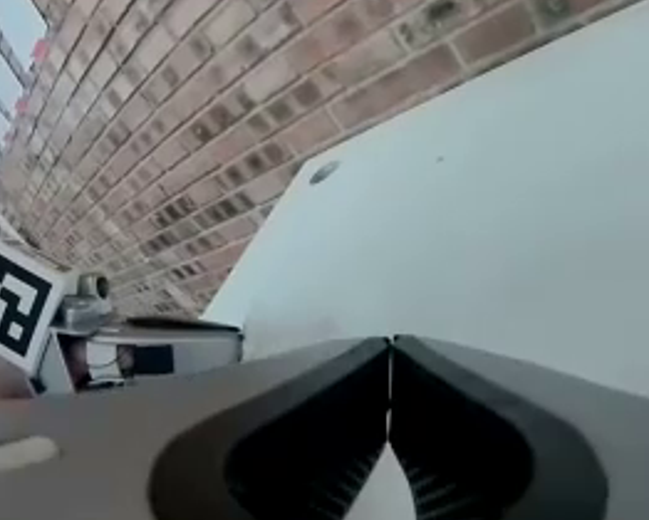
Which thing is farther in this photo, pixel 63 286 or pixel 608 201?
pixel 63 286

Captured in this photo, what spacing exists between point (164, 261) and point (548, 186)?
122.8cm

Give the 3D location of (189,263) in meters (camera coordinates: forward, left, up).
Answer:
(1.194, 0.424, -0.021)

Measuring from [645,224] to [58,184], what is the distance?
1543 mm

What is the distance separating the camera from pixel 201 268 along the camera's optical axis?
1.19 meters

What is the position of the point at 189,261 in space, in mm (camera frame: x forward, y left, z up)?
(1180, 419, -13)

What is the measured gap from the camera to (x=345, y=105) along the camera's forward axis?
0.59 meters

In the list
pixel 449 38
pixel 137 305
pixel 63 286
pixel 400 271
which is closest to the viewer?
pixel 63 286

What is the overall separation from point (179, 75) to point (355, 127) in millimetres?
373

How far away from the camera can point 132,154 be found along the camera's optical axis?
35.64 inches

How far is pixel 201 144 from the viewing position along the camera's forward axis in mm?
786

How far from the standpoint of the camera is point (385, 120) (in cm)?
58.5

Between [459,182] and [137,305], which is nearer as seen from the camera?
[459,182]

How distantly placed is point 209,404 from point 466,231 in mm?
252

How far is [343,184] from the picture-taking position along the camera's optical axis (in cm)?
51.3

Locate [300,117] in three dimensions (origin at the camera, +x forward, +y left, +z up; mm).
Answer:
(642, 48, 252)

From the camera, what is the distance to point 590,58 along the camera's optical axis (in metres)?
0.30

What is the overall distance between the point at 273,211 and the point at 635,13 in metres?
0.60

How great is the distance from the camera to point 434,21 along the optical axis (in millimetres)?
433

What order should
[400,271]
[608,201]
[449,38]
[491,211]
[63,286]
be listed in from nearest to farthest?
[608,201] < [63,286] < [491,211] < [400,271] < [449,38]

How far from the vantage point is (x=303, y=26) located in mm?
509

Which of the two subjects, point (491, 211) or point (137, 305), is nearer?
point (491, 211)

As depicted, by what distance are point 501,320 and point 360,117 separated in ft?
1.57
